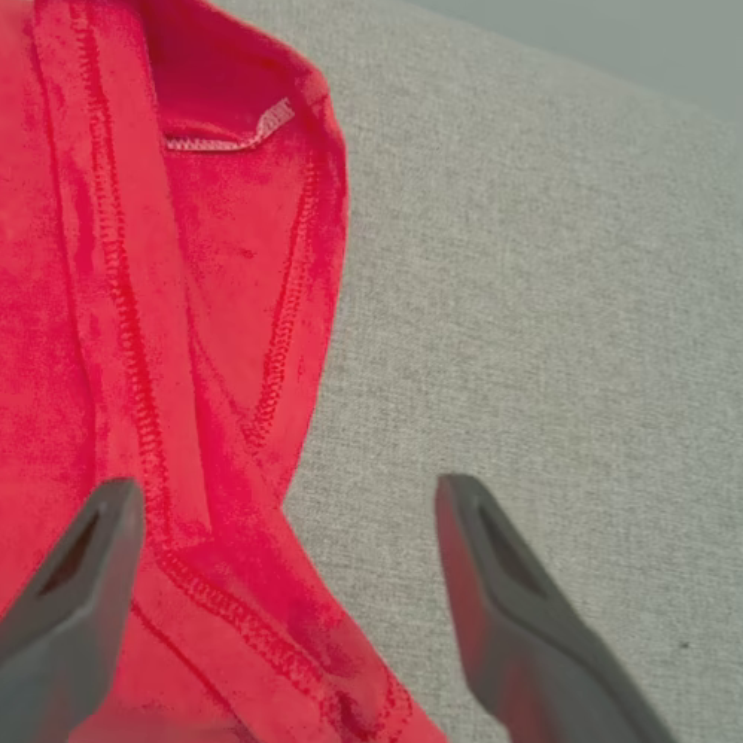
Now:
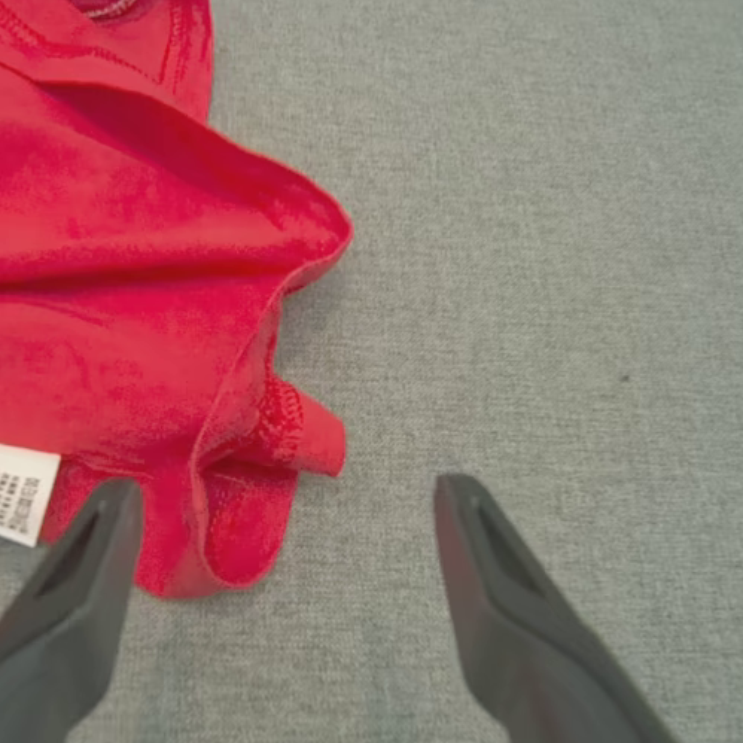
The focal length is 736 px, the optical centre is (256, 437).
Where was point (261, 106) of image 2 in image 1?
[387, 289]
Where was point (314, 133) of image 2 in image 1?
[436, 330]
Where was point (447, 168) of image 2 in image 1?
[553, 390]
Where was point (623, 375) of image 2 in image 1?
[681, 641]
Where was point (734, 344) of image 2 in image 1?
out of view
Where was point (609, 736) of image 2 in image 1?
on the gripper
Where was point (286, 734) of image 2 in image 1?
out of view
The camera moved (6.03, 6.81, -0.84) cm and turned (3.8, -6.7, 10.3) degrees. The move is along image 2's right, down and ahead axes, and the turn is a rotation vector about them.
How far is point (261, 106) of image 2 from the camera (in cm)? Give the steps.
Match in image 1: (387, 289)
Lens distortion: small
Without the rotation = (387, 289) rotated by (-3.8, 6.7, -10.3) degrees = (450, 307)
Disparity in y = 307 - 106 = 201 px
Pixels from centre = 307 - 437 = -130 px
Depth = (focal length * move down - pixels from centre * move ahead) / disparity = (736 * 6.81 - (-130) * (-0.84)) / 201 = (5012.16 - 109.2) / 201 = 4902.96 / 201 = 24.4 cm
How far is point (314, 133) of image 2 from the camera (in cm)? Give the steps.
Match in image 1: (436, 330)
Lens distortion: small
Without the rotation = (436, 330) rotated by (-3.8, 6.7, -10.3) degrees = (509, 337)
Disparity in y = 337 - 133 = 204 px
Pixels from centre = 337 - 437 = -100 px
Depth = (focal length * move down - pixels from centre * move ahead) / disparity = (736 * 6.81 - (-100) * (-0.84)) / 204 = (5012.16 - 84) / 204 = 4928.16 / 204 = 24.2 cm
